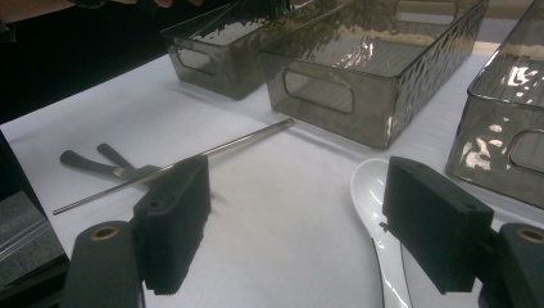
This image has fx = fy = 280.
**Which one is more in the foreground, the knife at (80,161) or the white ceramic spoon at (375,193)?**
The white ceramic spoon

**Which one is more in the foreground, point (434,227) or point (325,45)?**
Point (434,227)

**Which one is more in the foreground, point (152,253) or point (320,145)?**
Point (152,253)

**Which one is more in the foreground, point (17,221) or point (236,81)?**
Point (236,81)

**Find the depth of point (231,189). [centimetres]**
~25.8 cm

